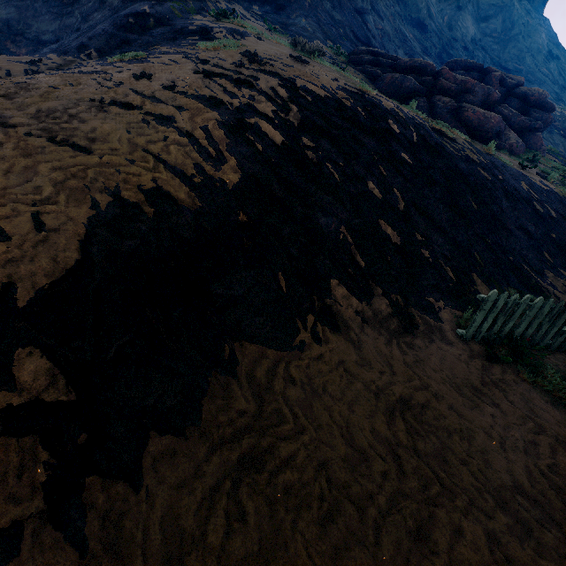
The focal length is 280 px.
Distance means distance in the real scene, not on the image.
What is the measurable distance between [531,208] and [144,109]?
12768 mm

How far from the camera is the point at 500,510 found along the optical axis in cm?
248

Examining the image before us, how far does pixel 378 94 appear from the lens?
9.98 meters

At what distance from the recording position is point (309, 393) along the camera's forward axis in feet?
10.5

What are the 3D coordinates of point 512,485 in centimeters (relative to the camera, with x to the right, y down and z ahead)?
(220, 193, 271)

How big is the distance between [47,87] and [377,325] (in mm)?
6967

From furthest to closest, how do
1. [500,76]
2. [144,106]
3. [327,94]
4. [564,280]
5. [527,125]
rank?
1. [500,76]
2. [527,125]
3. [564,280]
4. [327,94]
5. [144,106]

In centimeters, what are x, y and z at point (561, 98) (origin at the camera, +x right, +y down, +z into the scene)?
(4033, -2673, 4103)

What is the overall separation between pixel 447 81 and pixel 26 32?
24.1 m

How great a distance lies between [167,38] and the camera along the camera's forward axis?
11.5 m

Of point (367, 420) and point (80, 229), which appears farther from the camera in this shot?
point (367, 420)

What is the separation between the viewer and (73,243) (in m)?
2.38

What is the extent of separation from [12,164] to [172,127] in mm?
2376

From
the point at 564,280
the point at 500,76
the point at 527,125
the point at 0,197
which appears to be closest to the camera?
the point at 0,197

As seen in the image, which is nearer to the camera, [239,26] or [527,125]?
[239,26]

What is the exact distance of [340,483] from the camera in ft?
7.82

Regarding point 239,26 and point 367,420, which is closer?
point 367,420

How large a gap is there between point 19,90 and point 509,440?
340 inches

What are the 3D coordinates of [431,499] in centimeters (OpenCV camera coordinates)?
(127, 185, 242)

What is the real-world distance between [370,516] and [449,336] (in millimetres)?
3650

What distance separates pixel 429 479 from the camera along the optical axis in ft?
8.43

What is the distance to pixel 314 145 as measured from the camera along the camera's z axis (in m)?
6.39

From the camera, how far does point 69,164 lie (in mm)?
3184
